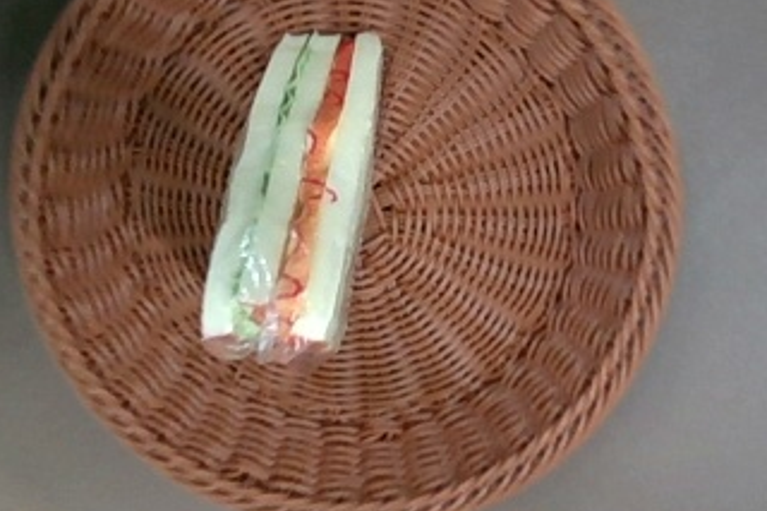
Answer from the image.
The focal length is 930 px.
> What would you say the width of the sandwich is (cm)?
5.5 cm
> Do you think the basket or the sandwich is closer to the camera?
The sandwich
